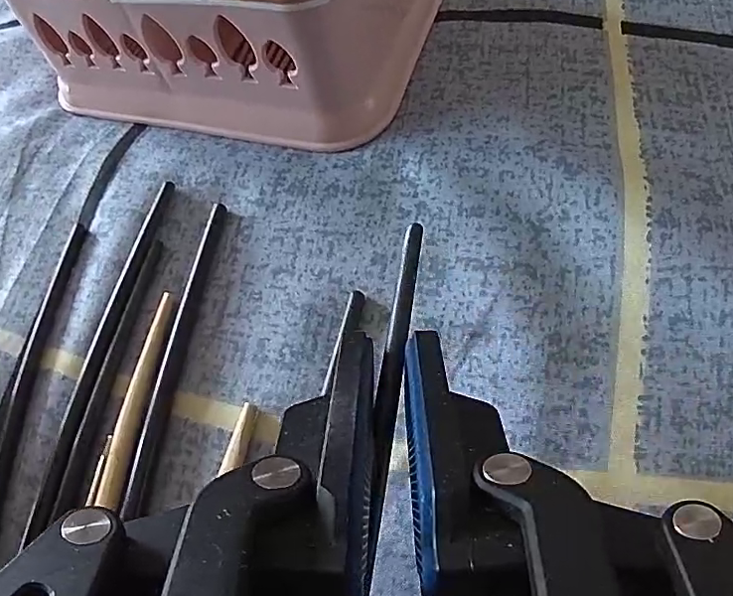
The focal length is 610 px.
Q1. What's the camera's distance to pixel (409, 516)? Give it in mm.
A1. 134 mm

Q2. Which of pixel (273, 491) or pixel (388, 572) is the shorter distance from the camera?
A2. pixel (273, 491)

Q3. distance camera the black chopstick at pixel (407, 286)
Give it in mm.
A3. 149 mm

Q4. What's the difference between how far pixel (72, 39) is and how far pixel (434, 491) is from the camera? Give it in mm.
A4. 108 mm

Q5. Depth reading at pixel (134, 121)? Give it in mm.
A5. 210 mm

